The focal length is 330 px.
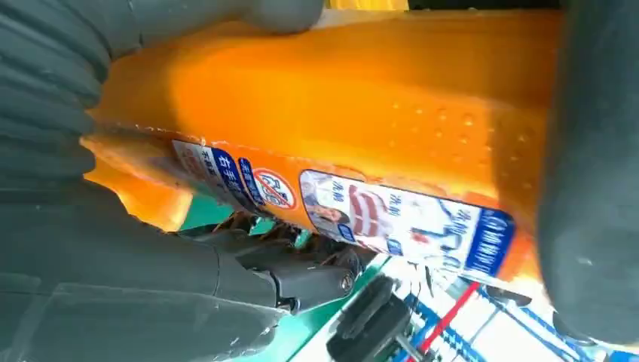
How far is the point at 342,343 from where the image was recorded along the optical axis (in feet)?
3.008
